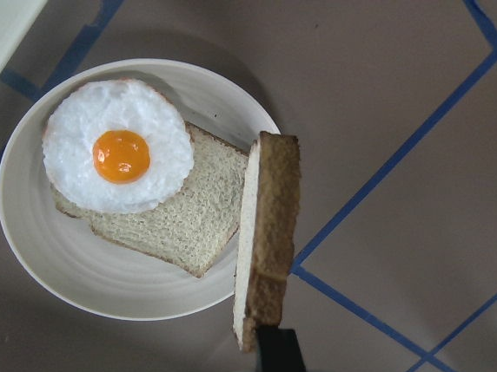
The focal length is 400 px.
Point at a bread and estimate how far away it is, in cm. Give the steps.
Position in the image: (271, 188)
Edges: (260, 325), (276, 135)
Size in pixels = √((276 − 260)² + (325 − 135)²) = 191 px
Actual size ≈ 7.4 cm
Depth = focal length × actual size / size in pixels = 400 × 7.4 / 191 = 15.5 cm
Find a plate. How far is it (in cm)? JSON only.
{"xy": [107, 279], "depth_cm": 31.6}
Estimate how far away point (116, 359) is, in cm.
36.9
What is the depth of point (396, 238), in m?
0.382
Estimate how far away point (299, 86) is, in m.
0.291
